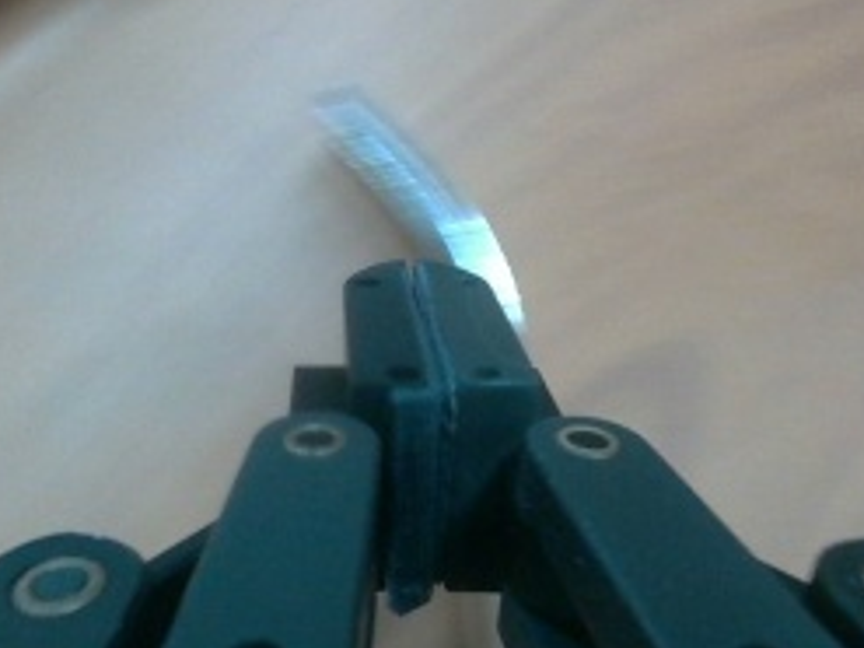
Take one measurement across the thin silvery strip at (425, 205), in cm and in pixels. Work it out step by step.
Real size ≈ 4.8 cm
Endpoints: (318, 98), (521, 301)
Size in pixels = √((521 − 318)² + (301 − 98)²) = 287 px
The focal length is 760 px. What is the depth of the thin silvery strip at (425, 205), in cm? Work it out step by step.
Distance from the camera = focal length × real size ÷ size in pixels = 760 × 4.8 ÷ 287 = 12.7 cm
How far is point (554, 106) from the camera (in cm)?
13.3
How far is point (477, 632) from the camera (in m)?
0.12
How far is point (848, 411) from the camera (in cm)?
13.7
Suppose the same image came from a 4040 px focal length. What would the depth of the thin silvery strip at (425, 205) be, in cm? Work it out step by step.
Distance from the camera = focal length × real size ÷ size in pixels = 4040 × 4.8 ÷ 287 = 67.6 cm
